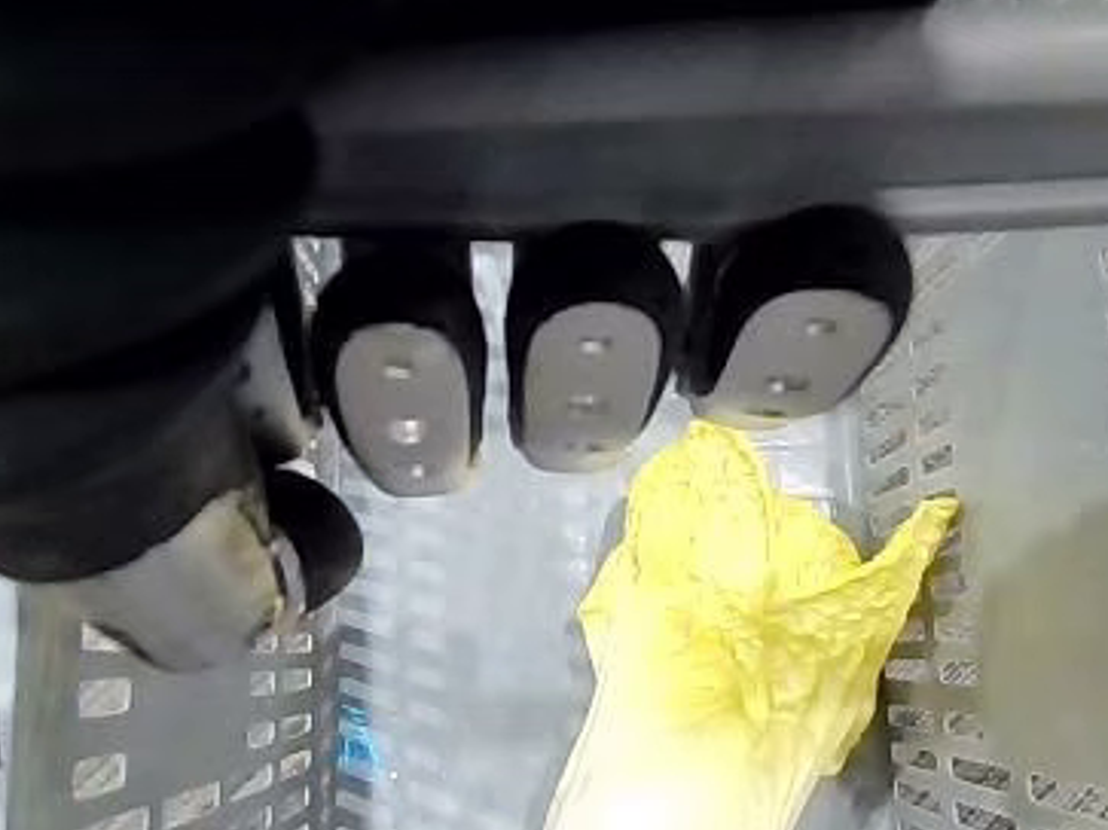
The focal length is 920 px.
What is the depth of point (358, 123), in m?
0.073
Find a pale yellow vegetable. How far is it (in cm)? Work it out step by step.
Pixel: (740, 630)
Endpoints: (597, 670), (836, 770)
Size in the image = √((836 - 597)² + (770 - 670)²) = 259 px
Actual size ≈ 8.1 cm
Distance = focal length · actual size / size in the image = 920 · 8.1 / 259 = 28.8 cm
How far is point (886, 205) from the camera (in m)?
0.081
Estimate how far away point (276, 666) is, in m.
0.293
